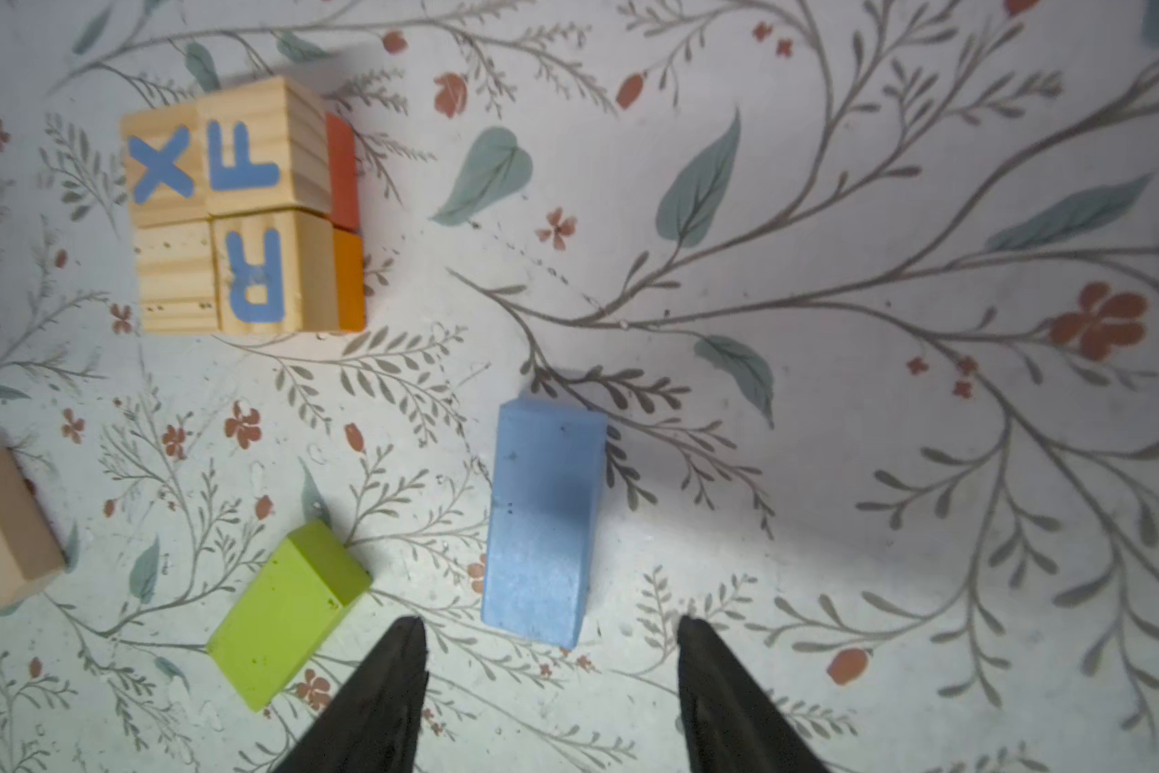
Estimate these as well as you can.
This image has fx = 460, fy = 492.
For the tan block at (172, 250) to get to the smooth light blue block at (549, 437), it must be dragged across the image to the right.
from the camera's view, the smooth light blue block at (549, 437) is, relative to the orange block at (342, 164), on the right.
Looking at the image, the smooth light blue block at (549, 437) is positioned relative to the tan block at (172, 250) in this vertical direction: down.
